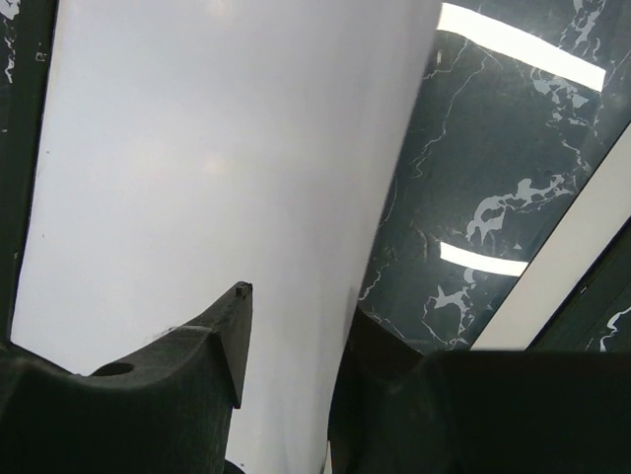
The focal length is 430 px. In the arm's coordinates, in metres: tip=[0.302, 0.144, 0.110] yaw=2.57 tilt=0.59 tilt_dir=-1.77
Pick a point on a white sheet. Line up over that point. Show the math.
White sheet: pixel (213, 148)
Spot straight below the gripper: (330, 218)
Gap right in the image ≈ -0.067 m
Gap up in the image ≈ 0.037 m
Image right, in the arm's axes = (cos(yaw), sin(yaw)) = (cos(2.57), sin(2.57)) = (-0.841, 0.541)
Image up, in the arm's axes = (-sin(yaw), cos(yaw)) = (-0.541, -0.841)
Move = gap right * image right + gap up * image up = -0.067 * (-0.841, 0.541) + 0.037 * (-0.541, -0.841) = (0.036, -0.067) m
Target = tip + move = (0.302, 0.144) + (0.036, -0.067) = (0.338, 0.077) m
Length of the move = sqrt(0.036^2 + (-0.067)^2) = 0.076 m
Already lined up (within 0.02 m)? 0.076 >= 0.02, so no
